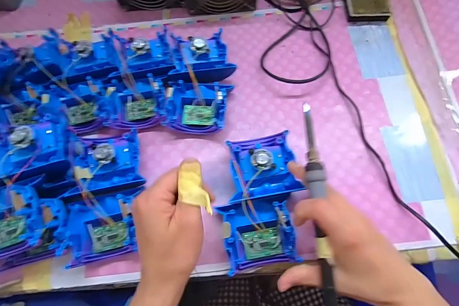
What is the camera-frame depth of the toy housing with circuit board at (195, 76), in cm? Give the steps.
Edges: (218, 30), (210, 133)
Physical span across the line of sight: about 15.4 cm
Apparent span = sqrt((218 - 210)^2 + (133 - 30)^2) = 103 px
Focal length: about 260 px
Distance from the camera = focal length * physical span / apparent span = 260 * 15.4 / 103 = 38.9 cm
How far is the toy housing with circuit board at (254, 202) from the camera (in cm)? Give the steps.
Edges: (259, 138), (259, 266)
Physical span across the line of sight: about 16.0 cm
Apparent span = 266 - 138 = 128 px
Distance from the camera = focal length * physical span / apparent span = 260 * 16.0 / 128 = 32.5 cm
